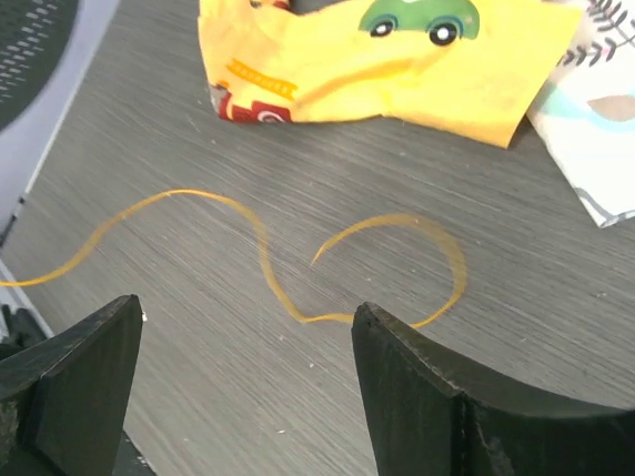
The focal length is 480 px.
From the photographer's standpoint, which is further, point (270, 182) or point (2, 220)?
point (2, 220)

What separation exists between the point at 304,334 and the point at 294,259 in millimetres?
62

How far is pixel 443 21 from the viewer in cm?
34.6

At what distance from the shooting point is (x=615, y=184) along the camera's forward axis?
29.4cm

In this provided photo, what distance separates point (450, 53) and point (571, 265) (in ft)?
0.524

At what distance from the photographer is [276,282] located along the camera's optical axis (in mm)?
397

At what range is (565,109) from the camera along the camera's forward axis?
31.3cm

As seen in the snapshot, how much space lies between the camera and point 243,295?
41.0cm

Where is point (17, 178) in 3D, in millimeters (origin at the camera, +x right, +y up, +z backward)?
(-470, 95, -698)

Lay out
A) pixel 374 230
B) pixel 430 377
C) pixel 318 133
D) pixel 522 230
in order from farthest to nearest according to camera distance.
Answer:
1. pixel 318 133
2. pixel 374 230
3. pixel 522 230
4. pixel 430 377

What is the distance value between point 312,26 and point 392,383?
37.1cm

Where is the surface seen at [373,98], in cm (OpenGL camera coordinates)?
(4.1, 10.6, -37.8)

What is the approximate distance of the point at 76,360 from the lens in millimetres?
92

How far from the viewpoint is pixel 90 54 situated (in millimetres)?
632

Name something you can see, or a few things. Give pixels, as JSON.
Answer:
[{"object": "thread-thin orange cable", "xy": [457, 265]}]

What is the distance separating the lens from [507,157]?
33.4cm

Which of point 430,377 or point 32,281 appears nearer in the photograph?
point 430,377

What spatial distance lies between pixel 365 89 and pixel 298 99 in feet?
0.173
